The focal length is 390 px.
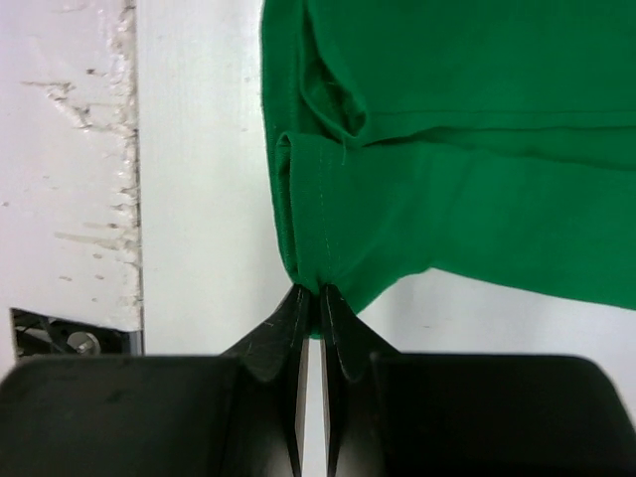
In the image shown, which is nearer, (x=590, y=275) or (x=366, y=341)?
(x=366, y=341)

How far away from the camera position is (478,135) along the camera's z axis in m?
0.232

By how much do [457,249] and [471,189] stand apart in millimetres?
40

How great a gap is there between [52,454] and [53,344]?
0.370 meters

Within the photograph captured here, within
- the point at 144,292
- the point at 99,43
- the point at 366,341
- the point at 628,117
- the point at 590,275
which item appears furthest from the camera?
the point at 144,292

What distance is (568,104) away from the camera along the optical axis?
0.220 m

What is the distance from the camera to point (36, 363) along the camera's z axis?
0.112 ft

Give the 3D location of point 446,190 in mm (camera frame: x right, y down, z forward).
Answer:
(82, -29, 241)

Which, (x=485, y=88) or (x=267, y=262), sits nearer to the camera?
(x=485, y=88)

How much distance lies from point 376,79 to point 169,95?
0.461ft

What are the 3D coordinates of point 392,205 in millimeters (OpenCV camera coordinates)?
(48, -20, 242)

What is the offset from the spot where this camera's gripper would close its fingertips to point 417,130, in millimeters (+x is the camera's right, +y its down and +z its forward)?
(62, -84, 84)

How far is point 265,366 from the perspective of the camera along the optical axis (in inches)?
2.86

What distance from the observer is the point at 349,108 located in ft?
0.751

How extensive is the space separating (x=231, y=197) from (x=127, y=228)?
0.088 metres

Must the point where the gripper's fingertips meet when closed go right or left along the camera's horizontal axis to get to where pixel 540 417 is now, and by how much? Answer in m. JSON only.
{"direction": "right", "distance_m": 0.018}

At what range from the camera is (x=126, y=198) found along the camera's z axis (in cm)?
29.0

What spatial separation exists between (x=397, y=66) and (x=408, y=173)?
0.062m

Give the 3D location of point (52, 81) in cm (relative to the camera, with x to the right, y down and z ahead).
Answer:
(-18.8, -11.1, 27.7)

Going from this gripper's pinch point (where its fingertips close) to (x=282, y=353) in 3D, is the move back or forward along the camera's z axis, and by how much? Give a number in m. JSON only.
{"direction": "back", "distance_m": 0.066}

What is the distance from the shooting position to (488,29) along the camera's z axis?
0.710 ft

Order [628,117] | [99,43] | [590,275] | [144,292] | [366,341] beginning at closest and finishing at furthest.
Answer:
[366,341], [628,117], [590,275], [99,43], [144,292]

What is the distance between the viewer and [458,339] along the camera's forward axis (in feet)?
0.896

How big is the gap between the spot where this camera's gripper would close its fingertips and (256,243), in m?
0.140

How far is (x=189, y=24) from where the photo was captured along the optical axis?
0.825 ft

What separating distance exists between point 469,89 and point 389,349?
0.193m

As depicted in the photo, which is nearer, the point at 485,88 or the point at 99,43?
the point at 485,88
